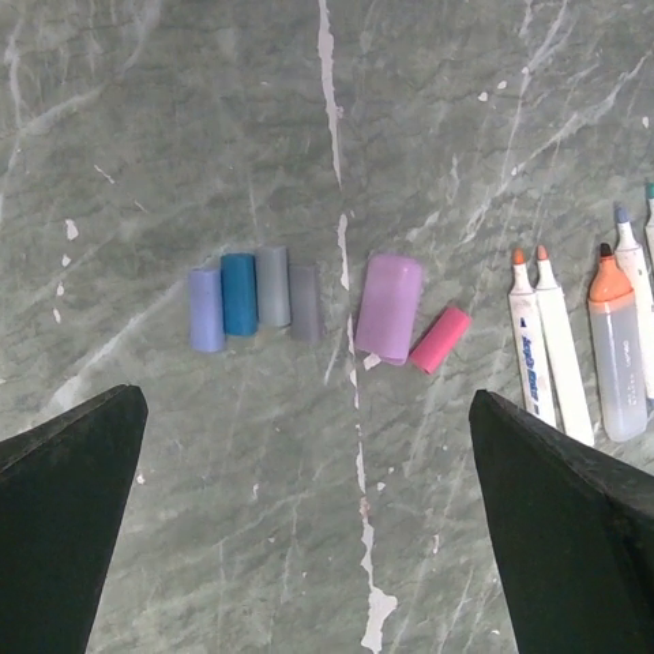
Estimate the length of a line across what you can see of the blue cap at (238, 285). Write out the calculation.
Physical size: about 3.0 cm
Opposite edges: (237, 253), (240, 335)
Apparent size = sqrt((240 - 237)^2 + (335 - 253)^2) = 82 px
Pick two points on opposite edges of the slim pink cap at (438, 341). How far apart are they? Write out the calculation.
Physical size: about 3.0 cm
Opposite edges: (419, 367), (462, 312)
Apparent size = sqrt((462 - 419)^2 + (367 - 312)^2) = 70 px
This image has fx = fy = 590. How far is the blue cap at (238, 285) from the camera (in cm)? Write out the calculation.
Distance = focal length * physical size / apparent size = 590 * 3.0 / 82 = 21.6 cm
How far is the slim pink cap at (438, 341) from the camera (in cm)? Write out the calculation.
Distance = focal length * physical size / apparent size = 590 * 3.0 / 70 = 25.3 cm
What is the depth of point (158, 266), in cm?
21.6
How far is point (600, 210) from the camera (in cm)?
28.2
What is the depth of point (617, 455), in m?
0.32
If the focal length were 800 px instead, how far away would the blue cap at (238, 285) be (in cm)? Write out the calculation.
Distance = focal length * physical size / apparent size = 800 * 3.0 / 82 = 29.3 cm
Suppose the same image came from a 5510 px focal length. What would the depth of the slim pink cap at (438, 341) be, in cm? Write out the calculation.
Distance = focal length * physical size / apparent size = 5510 * 3.0 / 70 = 236.1 cm
